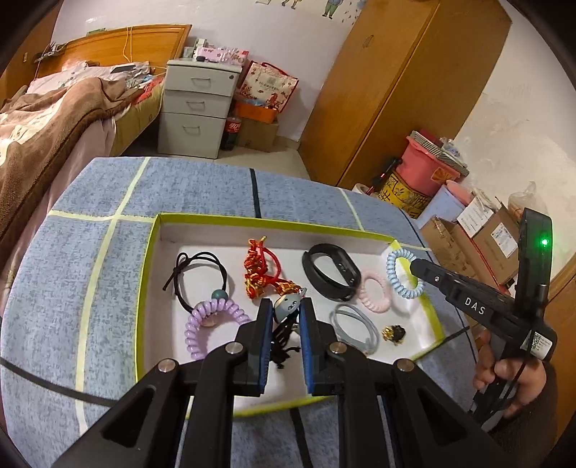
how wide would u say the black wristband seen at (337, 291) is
Approx. 6.6 cm
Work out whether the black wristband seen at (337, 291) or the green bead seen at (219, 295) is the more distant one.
The black wristband
